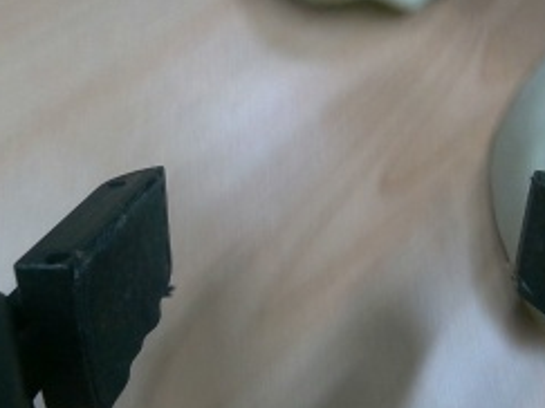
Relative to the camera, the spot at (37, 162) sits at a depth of 12.7 cm.
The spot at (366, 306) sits 11.9 cm from the camera.
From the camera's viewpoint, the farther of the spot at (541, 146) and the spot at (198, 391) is the spot at (541, 146).
